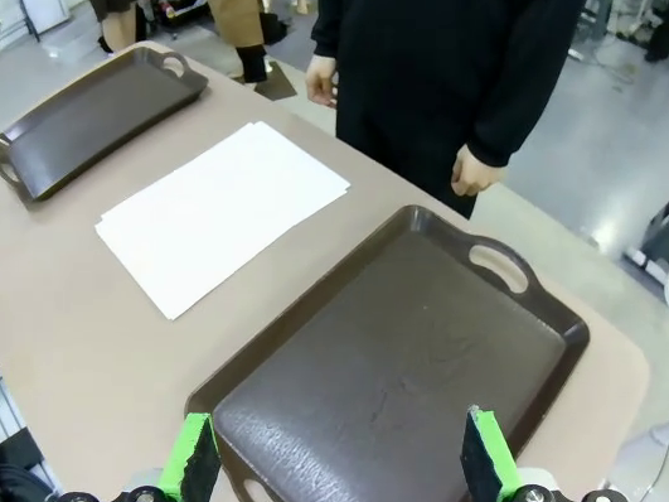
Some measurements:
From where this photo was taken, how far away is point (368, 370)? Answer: Approx. 18.6 inches.
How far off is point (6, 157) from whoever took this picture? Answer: Approx. 27.6 inches.
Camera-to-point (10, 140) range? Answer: Approx. 28.8 inches.
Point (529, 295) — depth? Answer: Approx. 20.4 inches.
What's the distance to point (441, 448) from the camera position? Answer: Approx. 16.5 inches.
